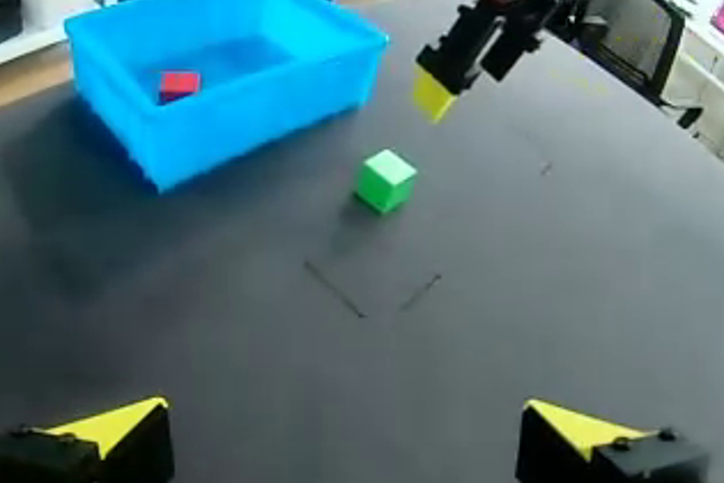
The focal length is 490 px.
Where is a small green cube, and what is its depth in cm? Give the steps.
Position in the image: (384, 175)
Edges: (367, 204), (403, 159)
Size in the image = √((403 - 367)² + (204 - 159)²) = 58 px
Physical size ≈ 4.1 cm
Depth = focal length × physical size / size in the image = 490 × 4.1 / 58 = 34.6 cm
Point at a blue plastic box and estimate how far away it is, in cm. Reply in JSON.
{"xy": [309, 81], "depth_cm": 35.4}
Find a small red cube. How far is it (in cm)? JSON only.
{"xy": [175, 83], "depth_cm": 34.4}
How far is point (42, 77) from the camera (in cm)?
146.0
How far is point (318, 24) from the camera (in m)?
0.430
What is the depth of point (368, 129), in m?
0.417
